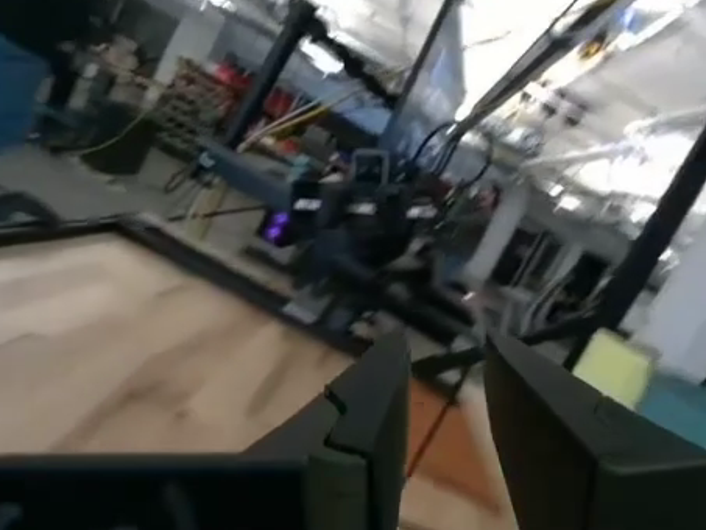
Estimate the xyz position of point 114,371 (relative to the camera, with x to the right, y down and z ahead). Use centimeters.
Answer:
(-21.7, 9.8, 48.5)

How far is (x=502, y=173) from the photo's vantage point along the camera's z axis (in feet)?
15.039

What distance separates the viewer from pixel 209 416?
0.482 m

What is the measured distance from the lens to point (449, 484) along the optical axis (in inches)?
22.04

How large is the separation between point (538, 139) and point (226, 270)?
419.8 cm

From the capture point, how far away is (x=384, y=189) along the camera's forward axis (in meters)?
0.624

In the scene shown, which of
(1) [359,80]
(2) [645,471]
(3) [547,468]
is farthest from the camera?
(1) [359,80]

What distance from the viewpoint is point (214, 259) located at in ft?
2.988

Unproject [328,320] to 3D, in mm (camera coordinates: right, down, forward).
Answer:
(-38, 90, 828)

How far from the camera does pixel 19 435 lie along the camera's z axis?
37.2 centimetres

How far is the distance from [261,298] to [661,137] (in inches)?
174.80

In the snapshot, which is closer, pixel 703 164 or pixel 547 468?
pixel 547 468

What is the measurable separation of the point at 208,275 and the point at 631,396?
0.648 meters

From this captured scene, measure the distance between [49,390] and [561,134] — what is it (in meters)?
4.668

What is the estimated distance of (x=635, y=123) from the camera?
4.148 metres

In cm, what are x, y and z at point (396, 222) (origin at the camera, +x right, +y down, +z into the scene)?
(5.6, -5.4, 63.4)

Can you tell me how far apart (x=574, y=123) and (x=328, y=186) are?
4363mm

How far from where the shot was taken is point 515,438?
84 millimetres

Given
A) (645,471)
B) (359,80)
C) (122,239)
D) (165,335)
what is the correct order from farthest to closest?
(359,80), (122,239), (165,335), (645,471)

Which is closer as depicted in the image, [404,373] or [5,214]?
[404,373]

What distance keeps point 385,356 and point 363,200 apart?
0.546m

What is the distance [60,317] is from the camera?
52.9 centimetres

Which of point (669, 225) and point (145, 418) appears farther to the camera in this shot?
point (669, 225)
